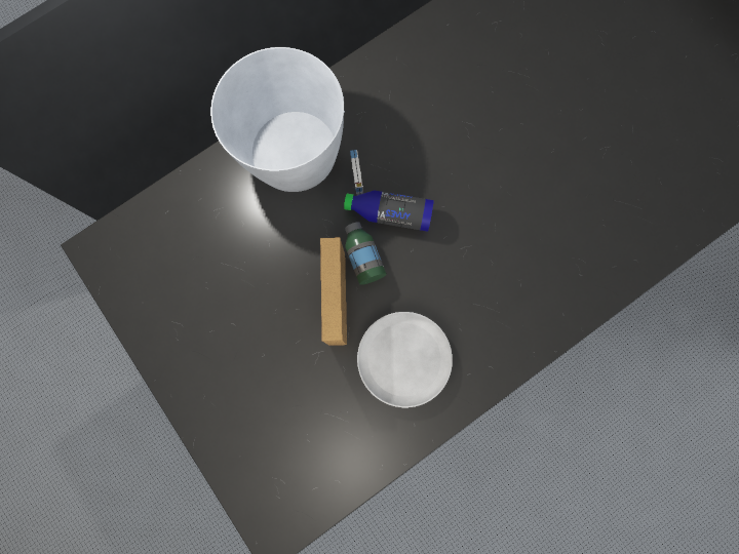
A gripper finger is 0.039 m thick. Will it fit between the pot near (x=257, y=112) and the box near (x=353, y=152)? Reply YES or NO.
NO.
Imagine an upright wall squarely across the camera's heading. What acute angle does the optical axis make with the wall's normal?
79 deg.
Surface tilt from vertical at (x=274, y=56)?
4 deg.
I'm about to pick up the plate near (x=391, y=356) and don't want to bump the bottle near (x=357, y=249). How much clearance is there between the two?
0.069 m.
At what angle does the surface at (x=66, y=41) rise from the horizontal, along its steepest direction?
90 deg.
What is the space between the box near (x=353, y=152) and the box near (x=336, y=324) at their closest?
0.118 m.
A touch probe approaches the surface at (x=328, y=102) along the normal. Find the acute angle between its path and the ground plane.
10 deg.
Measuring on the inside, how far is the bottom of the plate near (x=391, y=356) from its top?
0.017 m.
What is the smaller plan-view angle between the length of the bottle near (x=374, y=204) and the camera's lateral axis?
11 deg.
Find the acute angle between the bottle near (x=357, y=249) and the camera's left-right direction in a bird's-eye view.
69 deg.
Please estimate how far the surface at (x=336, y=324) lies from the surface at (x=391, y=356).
0.159 m.
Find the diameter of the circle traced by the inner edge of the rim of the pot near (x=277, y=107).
0.215 m.
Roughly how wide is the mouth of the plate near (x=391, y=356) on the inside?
0.164 m.
